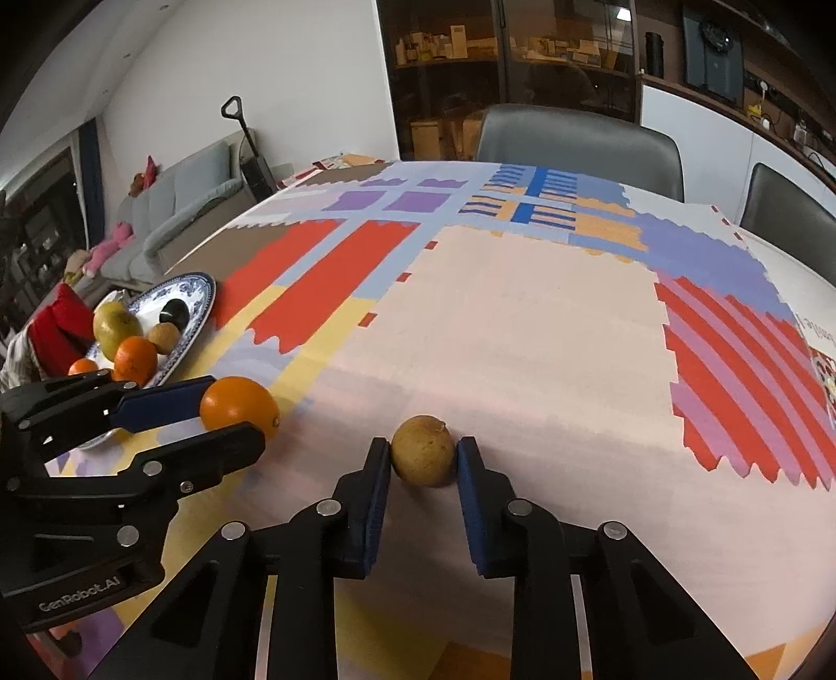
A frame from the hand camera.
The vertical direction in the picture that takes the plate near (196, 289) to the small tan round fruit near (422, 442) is down.
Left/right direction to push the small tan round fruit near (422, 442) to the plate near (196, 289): left.
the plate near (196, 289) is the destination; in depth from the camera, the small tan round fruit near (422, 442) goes farther
